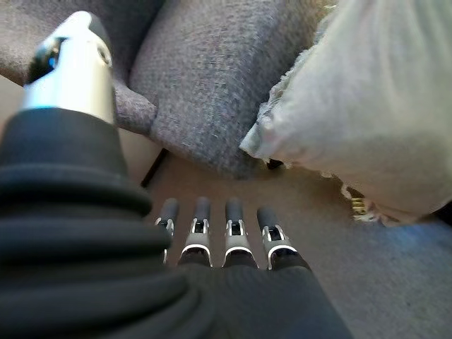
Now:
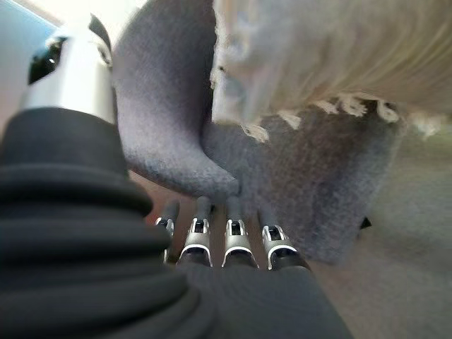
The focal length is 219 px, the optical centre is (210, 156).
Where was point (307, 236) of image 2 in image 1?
[207, 137]
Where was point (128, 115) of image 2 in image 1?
[25, 33]
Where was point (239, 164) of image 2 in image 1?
[157, 88]
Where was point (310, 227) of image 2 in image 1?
[210, 129]
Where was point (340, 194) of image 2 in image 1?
[239, 95]
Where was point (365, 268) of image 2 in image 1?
[281, 193]
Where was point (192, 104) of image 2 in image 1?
[116, 36]
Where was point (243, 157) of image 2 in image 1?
[162, 80]
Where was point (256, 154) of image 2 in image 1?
[172, 74]
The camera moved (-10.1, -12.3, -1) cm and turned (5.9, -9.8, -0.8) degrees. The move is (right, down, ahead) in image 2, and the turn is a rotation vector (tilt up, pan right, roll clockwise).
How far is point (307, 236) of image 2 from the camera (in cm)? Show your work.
In image 1: (207, 137)
Lens distortion: small
Without the rotation = (207, 137) rotated by (-5.9, 9.8, 0.8) degrees = (245, 160)
Shift in y = 160 − 236 = -76 px
Pixels from centre = 160 − 156 = 4 px
Depth = (focal length × move down − pixels from centre × move ahead) ÷ shift = (219 × (-12.3) − 4 × (-1)) ÷ (-76) = (-2693.7 − (-4)) ÷ (-76) = -2689.7 ÷ (-76) = 35.4 cm
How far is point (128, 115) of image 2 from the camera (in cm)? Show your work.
In image 1: (25, 33)
Lens distortion: too large to triangulate
Estimated depth ≈ 65.8 cm
